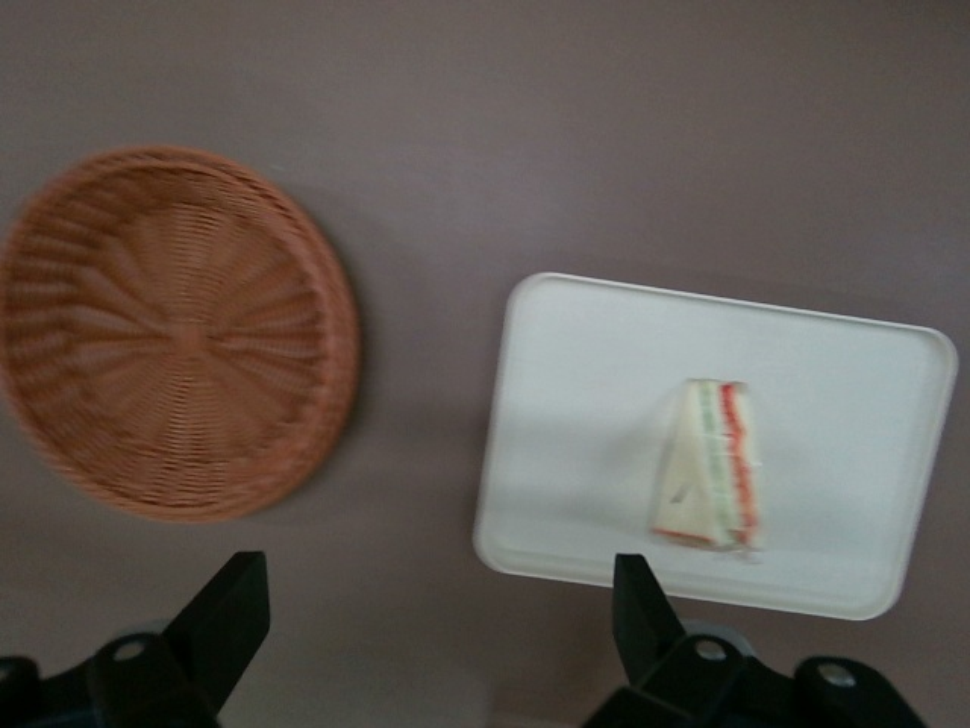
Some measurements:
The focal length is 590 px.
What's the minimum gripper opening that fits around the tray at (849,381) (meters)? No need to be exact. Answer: 0.27
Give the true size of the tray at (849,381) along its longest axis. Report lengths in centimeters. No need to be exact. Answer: 39
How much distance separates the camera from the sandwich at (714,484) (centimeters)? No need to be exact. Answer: 44
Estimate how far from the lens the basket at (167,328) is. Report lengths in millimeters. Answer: 495
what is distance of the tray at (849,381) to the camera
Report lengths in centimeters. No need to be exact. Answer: 50
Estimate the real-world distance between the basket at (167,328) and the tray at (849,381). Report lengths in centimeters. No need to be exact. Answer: 58
